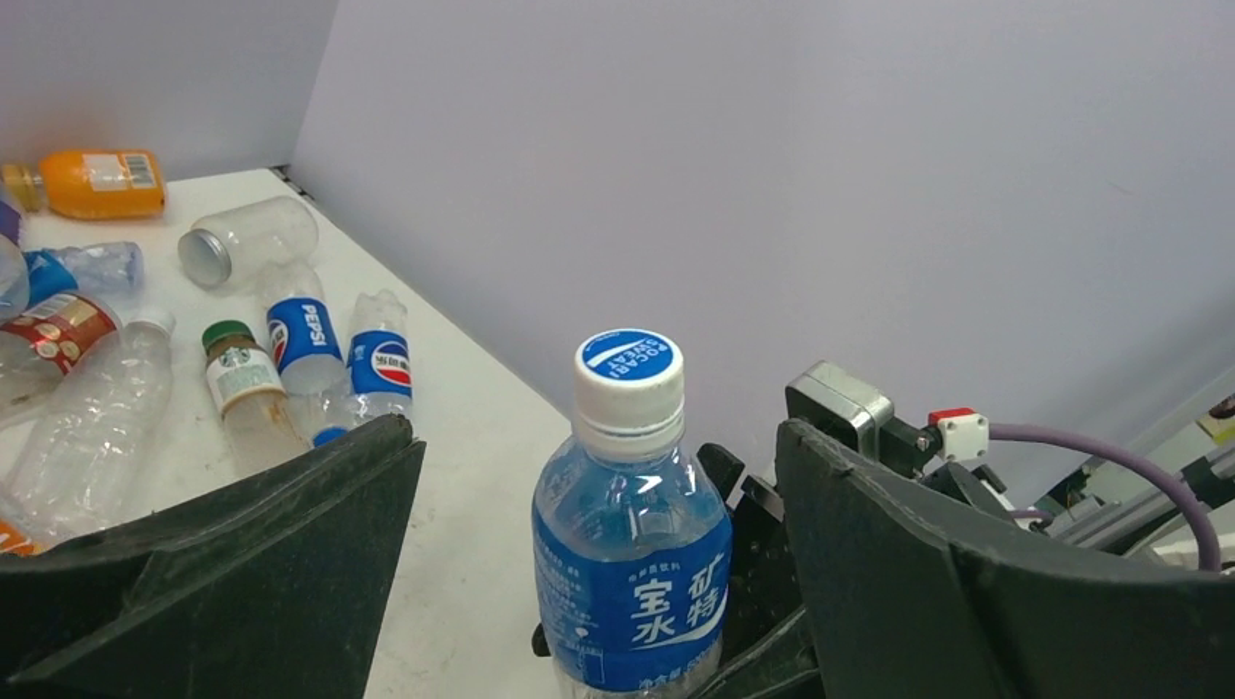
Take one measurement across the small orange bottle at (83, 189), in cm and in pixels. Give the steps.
Physical size ≈ 6.4 cm
Opposite edges: (83, 150), (83, 219)
Apparent size = 219 − 150 = 69 px
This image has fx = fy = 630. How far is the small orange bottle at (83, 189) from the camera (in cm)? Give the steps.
Distance = focal length × physical size ÷ apparent size = 630 × 6.4 ÷ 69 = 58.4 cm
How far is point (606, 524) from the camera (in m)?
0.179
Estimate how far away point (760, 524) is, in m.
0.296
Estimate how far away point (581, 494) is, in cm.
18.2
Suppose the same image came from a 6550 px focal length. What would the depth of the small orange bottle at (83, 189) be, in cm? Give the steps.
Distance = focal length × physical size ÷ apparent size = 6550 × 6.4 ÷ 69 = 607.5 cm
